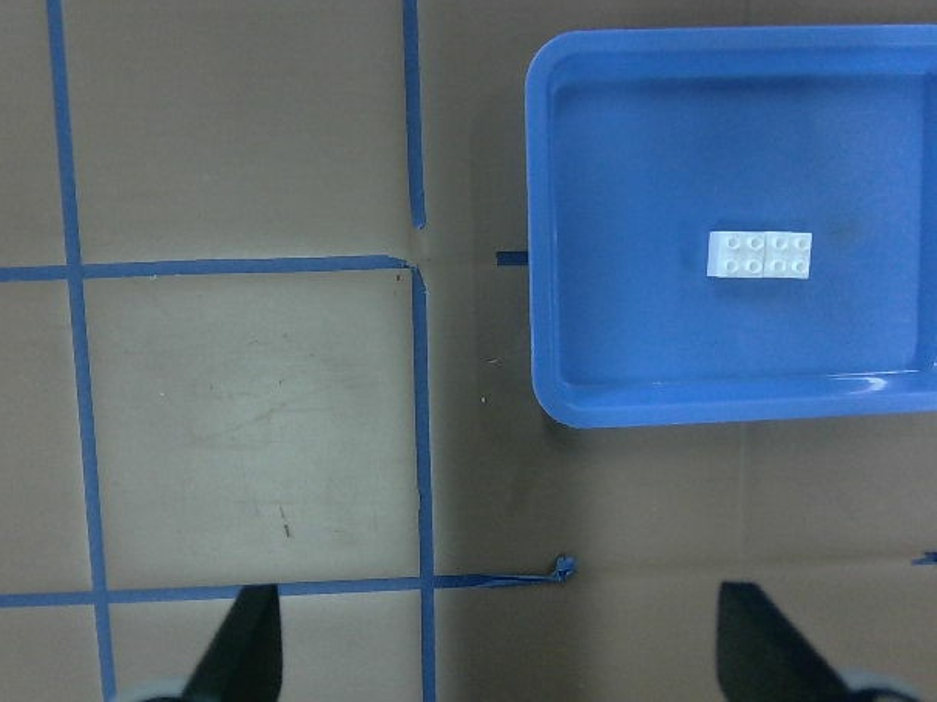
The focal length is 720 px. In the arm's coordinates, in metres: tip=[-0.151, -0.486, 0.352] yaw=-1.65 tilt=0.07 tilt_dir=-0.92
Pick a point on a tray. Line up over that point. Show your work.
Tray: pixel (670, 138)
Spot straight below the gripper: (443, 380)
Error right in the image ≈ 0.164 m
Error up in the image ≈ 0.170 m
Image right, in the arm's axes = (cos(yaw), sin(yaw)) = (cos(-1.65), sin(-1.65)) = (-0.079, -0.997)
Image up, in the arm's axes = (-sin(yaw), cos(yaw)) = (0.997, -0.079)
Move = error right * image right + error up * image up = 0.164 * (-0.079, -0.997) + 0.170 * (0.997, -0.079) = (0.157, -0.177) m
Goal = tip + move = (-0.151, -0.486) + (0.157, -0.177) = (0.006, -0.663) m
Length of the move = sqrt(0.157^2 + (-0.177)^2) = 0.237 m
Lined up before the move (within 0.02 m)? 0.237 >= 0.02, so no
